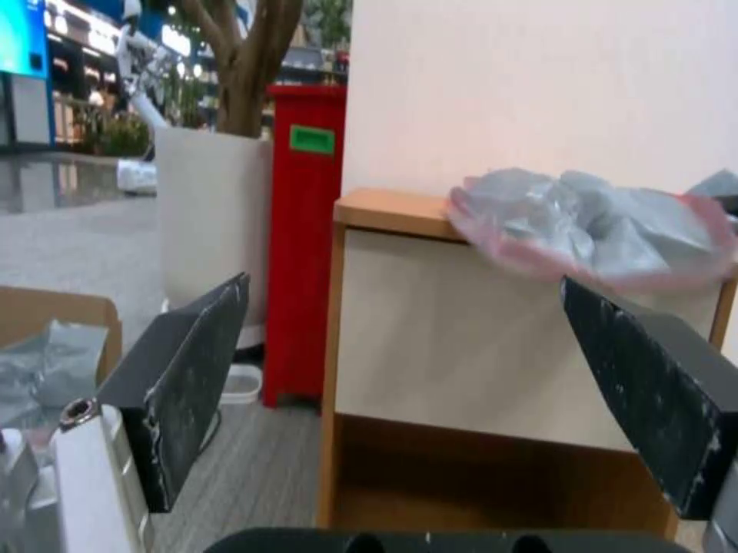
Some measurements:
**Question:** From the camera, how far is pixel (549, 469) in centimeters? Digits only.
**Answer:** 67.1

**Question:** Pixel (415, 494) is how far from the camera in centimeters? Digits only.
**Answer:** 62.3

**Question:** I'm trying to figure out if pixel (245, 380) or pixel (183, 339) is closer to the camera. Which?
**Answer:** pixel (183, 339)

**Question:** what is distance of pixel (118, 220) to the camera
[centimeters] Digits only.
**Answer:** 260.3

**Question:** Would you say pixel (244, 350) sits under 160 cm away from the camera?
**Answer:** Yes

